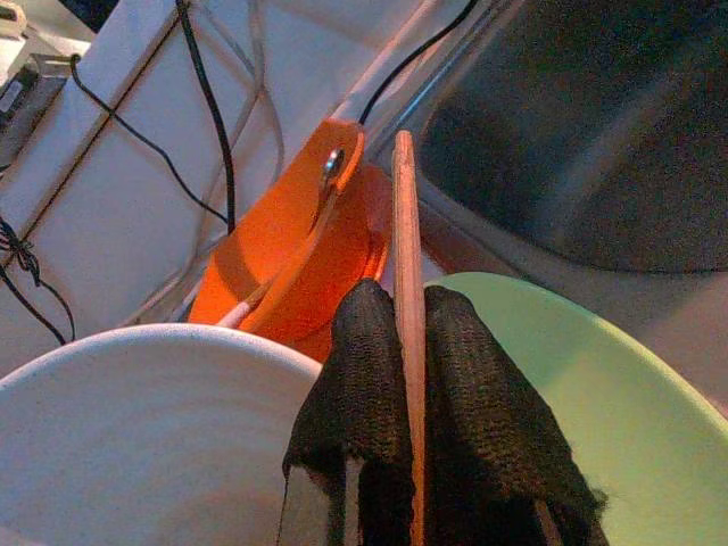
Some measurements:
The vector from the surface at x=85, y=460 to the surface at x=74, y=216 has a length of 355 mm.
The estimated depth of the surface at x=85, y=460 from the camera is 153 mm.
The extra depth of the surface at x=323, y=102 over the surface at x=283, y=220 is 82 mm.
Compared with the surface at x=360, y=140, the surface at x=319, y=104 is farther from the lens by 181 mm.
